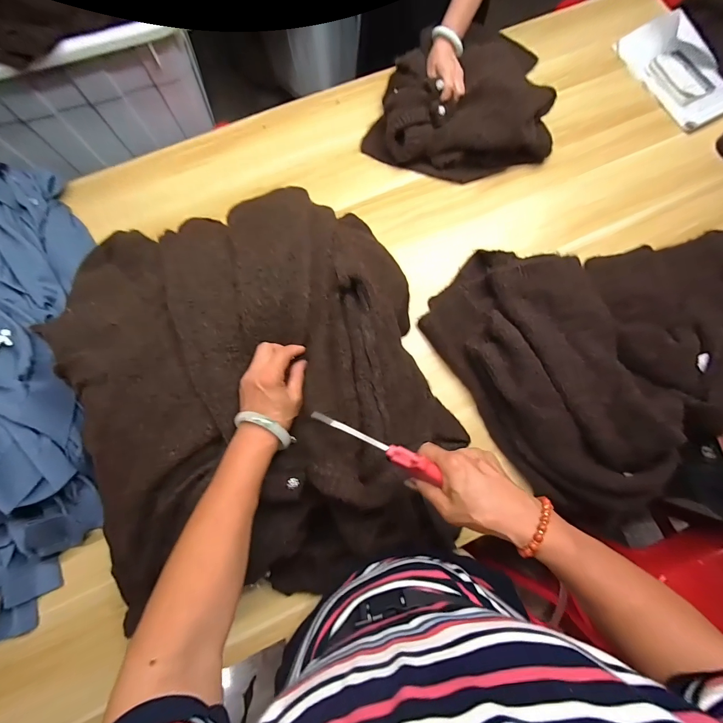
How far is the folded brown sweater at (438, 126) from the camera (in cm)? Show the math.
Opposite edges: (361, 142), (552, 142)
Actual size ≈ 40.9 cm
Apparent size = 552 - 361 = 191 px
Focal length ≈ 330 px
Distance from the camera = focal length · actual size / apparent size = 330 · 40.9 / 191 = 70.7 cm
